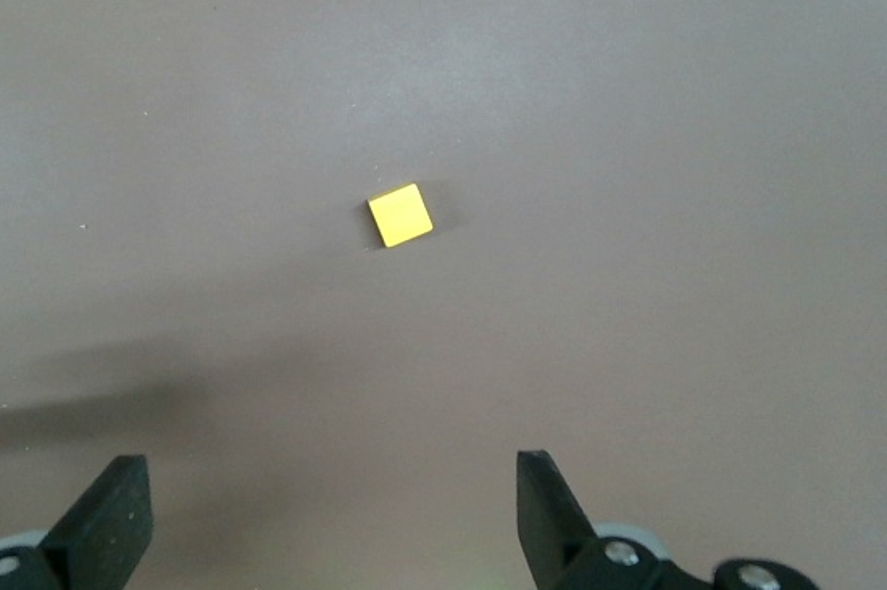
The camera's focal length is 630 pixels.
width of the yellow block? Use centimeters.
Just about 5.2 centimetres.
Work out how far the yellow block is from the camera's viewpoint. Use centimeters.
It's roughly 65.6 centimetres from the lens.
